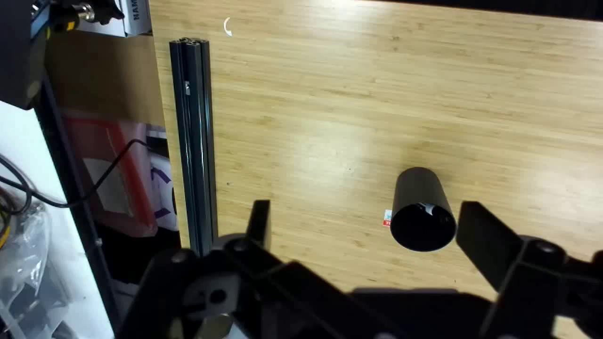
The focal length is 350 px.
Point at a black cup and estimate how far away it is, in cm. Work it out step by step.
Position in the image: (424, 224)
Endpoints: (402, 172), (432, 250)
Span in pixels = √((432 - 402)² + (250 - 172)²) = 84 px
True span ≈ 13.3 cm
Distance = focal length × true span / span in pixels = 350 × 13.3 / 84 = 55.4 cm
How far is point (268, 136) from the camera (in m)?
0.614
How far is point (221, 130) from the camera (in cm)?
63.0
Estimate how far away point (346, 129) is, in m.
0.573
